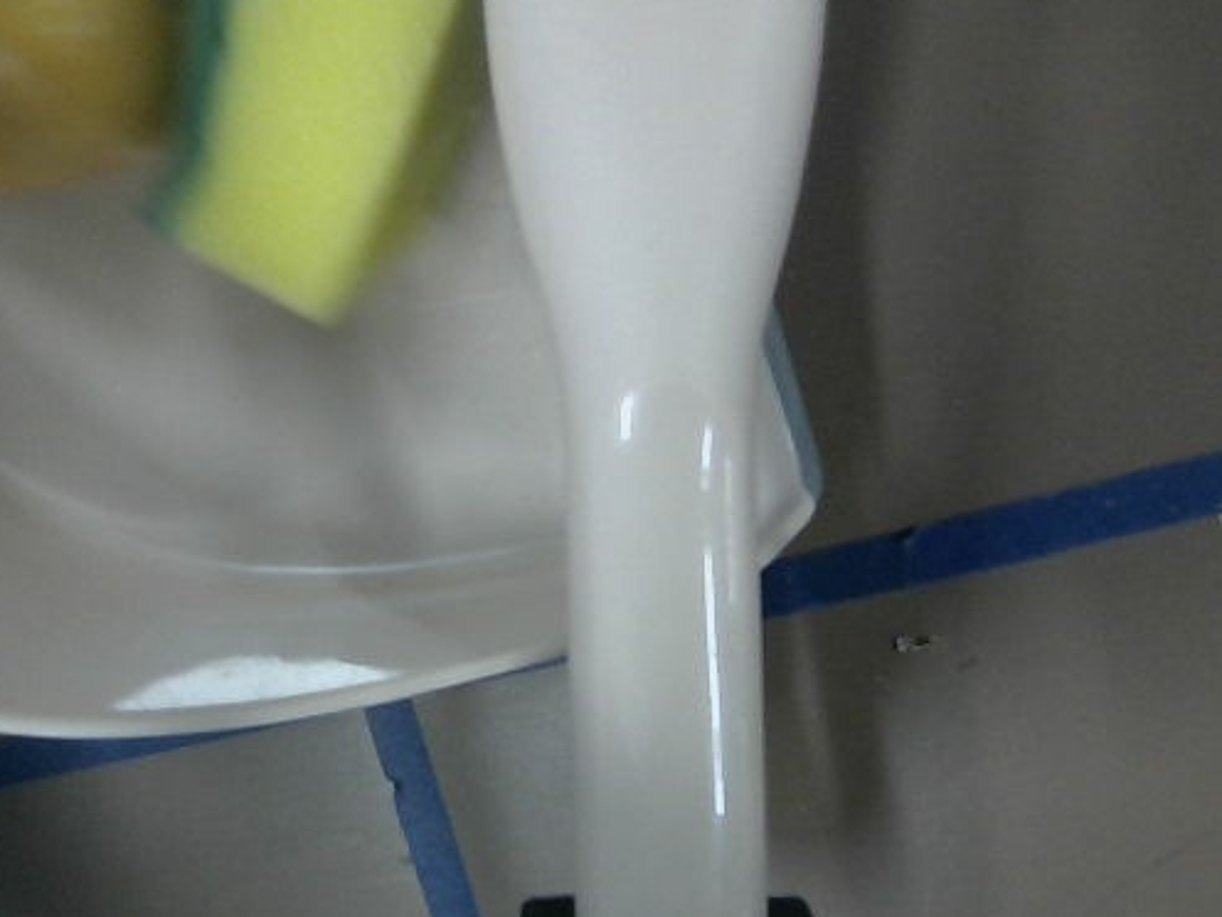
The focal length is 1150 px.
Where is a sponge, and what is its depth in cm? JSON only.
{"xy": [336, 75], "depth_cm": 15.1}
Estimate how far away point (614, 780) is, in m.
0.137
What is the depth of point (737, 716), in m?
0.137
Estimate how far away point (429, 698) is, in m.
0.213
